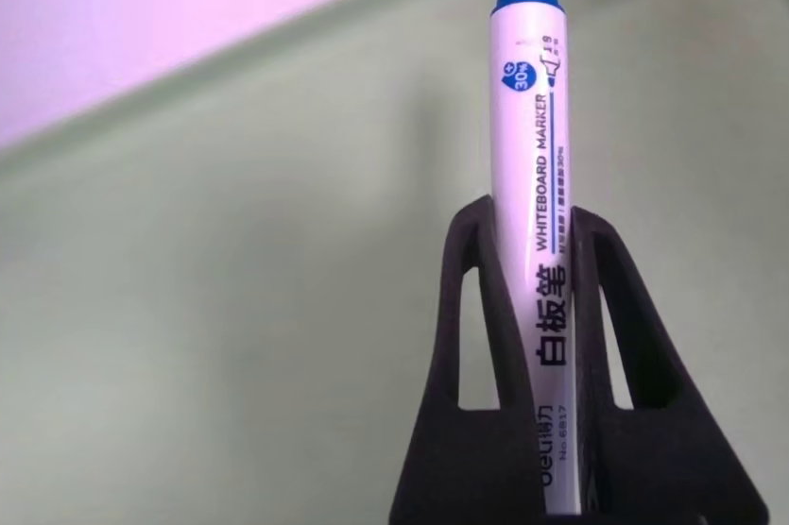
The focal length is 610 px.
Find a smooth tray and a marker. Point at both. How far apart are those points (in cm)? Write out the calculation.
Smooth tray: pixel (160, 279), depth ≈ 22.1 cm
Marker: pixel (529, 124), depth ≈ 13.6 cm
Difference in the image plane ≈ 13.4 cm
Depth difference = 22.1 − 13.6 = 8.5 cm
Straight-line distance = √(difference in the image plane² + depth difference²) = √(13.4² + 8.5²) = 15.9 cm
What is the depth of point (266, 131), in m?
0.228
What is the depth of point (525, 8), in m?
0.133
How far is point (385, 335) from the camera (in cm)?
20.7
